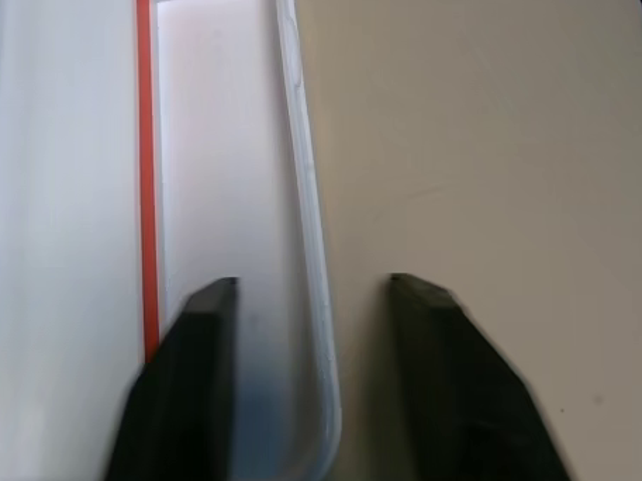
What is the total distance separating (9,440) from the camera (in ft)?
0.373

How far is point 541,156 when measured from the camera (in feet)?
0.448

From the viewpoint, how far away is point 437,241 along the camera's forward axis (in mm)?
130

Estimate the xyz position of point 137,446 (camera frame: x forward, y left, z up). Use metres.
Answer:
(0.069, 0.024, -0.027)

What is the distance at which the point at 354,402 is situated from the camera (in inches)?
4.63

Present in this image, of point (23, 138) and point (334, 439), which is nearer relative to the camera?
point (334, 439)

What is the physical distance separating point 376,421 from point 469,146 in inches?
2.68

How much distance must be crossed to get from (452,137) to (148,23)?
8.5 centimetres

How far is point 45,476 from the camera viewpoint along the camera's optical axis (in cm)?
11.1

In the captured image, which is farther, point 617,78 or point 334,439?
point 617,78

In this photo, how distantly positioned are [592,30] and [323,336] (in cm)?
10.4

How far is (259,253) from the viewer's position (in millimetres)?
125

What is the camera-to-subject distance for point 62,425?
115mm

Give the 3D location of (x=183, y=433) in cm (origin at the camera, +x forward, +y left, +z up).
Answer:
(7.1, 1.8, -2.6)

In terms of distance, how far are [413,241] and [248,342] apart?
4.4 centimetres

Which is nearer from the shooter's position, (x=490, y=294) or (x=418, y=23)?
(x=490, y=294)

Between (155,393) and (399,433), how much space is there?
0.191 ft

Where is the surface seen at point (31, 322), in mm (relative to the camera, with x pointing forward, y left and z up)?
(122, 66, -19)

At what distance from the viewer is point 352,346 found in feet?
0.398

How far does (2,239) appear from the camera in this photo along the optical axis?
0.418 ft
